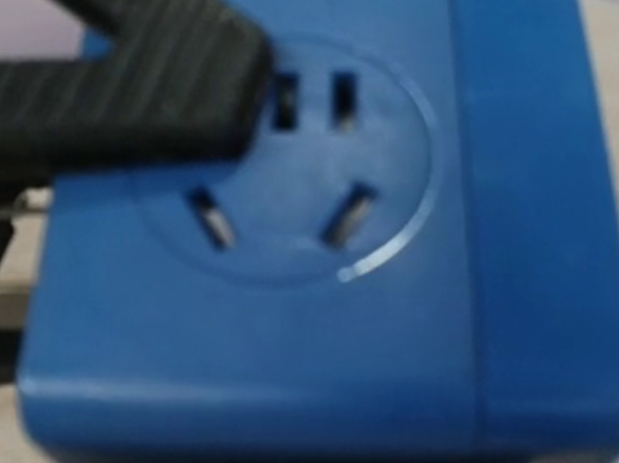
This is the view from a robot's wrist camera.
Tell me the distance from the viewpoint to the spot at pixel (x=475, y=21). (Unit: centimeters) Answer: I'd say 10.0 centimeters.
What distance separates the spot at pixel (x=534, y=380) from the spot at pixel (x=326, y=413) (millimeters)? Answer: Approximately 19 millimeters.
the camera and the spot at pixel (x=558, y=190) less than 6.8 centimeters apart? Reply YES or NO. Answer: NO
